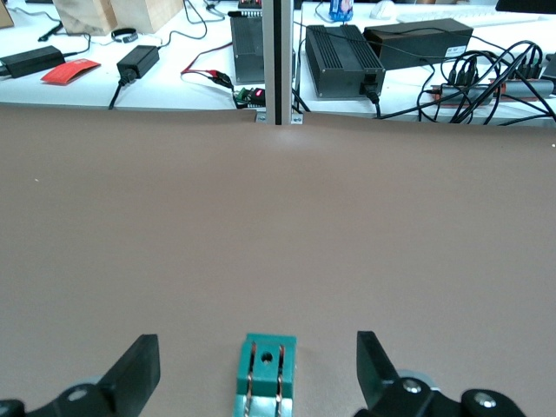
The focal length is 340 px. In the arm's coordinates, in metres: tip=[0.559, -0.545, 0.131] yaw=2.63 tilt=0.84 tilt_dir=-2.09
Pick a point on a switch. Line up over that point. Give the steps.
Switch: at (264, 376)
Going straight down, the gripper lands at: (266, 394)
Gap right in the picture ~ -0.001 m
Gap up in the picture ~ 0.010 m
Picture right, in the arm's axes = (cos(yaw), sin(yaw)) = (cos(2.63), sin(2.63)) = (-0.872, 0.490)
Picture up, in the arm's axes = (-sin(yaw), cos(yaw)) = (-0.490, -0.872)
Move = gap right * picture right + gap up * picture up = -0.001 * (-0.872, 0.490) + 0.010 * (-0.490, -0.872) = (-0.004, -0.009) m
New position = tip + move = (0.559, -0.545) + (-0.004, -0.009) = (0.555, -0.554) m
Length of the move = sqrt((-0.004)**2 + (-0.009)**2) = 0.010 m
Lined up before the move (within 0.02 m)? 0.010 < 0.02, so yes
